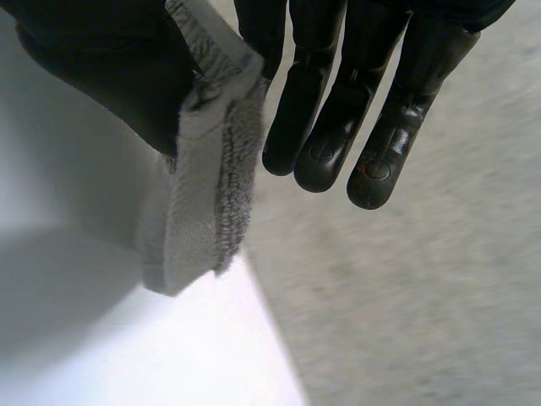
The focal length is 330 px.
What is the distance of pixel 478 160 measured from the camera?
1.773 ft

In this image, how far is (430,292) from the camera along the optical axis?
56.0 centimetres

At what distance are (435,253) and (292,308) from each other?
0.269 m

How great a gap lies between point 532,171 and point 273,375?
0.534 metres

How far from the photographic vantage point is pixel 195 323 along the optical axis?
1.438 ft

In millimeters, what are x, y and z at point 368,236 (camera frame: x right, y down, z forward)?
(178, 63, 584)

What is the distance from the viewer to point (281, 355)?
23.66 inches

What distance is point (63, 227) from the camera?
29.3cm

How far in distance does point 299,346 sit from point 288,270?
0.143 m

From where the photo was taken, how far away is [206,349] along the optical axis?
1.446 feet

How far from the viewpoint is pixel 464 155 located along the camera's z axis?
0.545m

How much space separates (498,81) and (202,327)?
59.3 centimetres

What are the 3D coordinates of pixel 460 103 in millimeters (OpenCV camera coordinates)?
(319, -160, 546)

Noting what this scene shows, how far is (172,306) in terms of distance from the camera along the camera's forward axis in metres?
0.401

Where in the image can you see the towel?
(207, 186)
